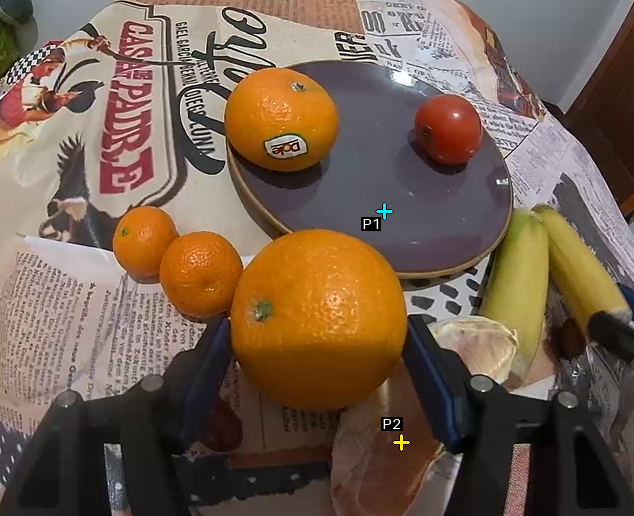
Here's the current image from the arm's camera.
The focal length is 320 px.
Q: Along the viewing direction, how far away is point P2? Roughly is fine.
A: ~10 cm
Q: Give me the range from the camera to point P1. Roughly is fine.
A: ~18 cm
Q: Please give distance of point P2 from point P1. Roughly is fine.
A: ~12 cm
